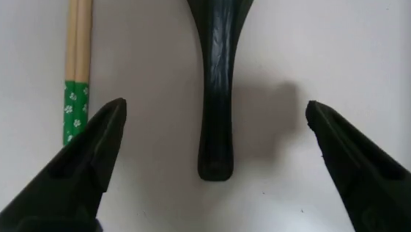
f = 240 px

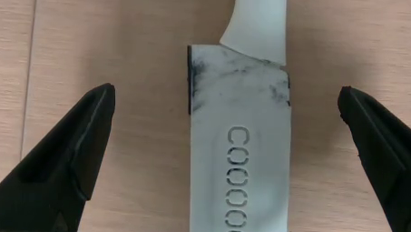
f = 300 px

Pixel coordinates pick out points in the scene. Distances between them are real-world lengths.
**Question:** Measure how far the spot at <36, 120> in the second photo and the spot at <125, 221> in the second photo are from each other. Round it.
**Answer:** ~0.06 metres

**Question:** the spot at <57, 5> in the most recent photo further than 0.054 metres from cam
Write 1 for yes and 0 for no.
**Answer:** 1

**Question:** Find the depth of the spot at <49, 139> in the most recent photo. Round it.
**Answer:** ~0.09 metres

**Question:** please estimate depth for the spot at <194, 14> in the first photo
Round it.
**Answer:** ~0.13 metres

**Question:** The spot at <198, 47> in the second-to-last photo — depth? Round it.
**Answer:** ~0.15 metres

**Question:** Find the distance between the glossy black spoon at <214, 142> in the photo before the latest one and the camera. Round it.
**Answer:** ~0.14 metres

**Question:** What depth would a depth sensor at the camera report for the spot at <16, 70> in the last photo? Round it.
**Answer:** ~0.14 metres

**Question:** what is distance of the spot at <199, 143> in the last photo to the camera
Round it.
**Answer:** ~0.12 metres

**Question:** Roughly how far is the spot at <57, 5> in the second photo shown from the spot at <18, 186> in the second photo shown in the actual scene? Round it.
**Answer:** ~0.09 metres

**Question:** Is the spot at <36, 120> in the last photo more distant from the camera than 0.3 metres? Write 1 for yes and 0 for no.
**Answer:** 0

